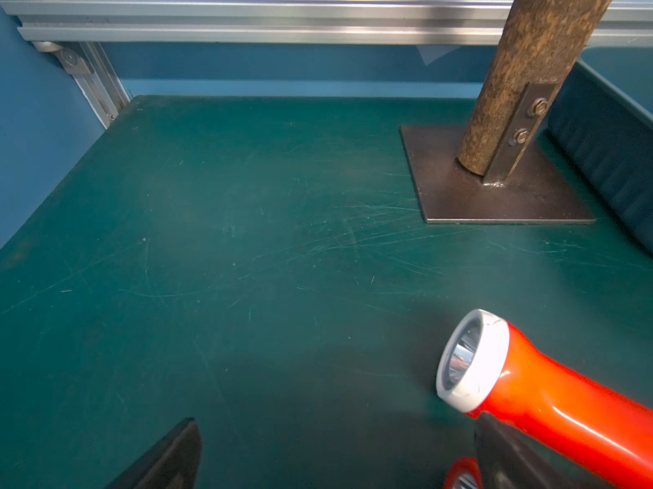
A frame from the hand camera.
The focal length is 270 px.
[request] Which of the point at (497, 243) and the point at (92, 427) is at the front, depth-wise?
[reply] the point at (92, 427)
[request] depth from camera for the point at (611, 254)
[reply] 19.8 cm
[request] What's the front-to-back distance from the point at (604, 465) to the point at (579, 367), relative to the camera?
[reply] 5.2 cm
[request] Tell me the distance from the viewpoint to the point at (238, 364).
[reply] 15.6 cm
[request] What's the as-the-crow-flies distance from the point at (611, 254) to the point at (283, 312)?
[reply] 24.5 cm
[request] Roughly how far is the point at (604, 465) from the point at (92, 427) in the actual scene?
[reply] 23.2 cm
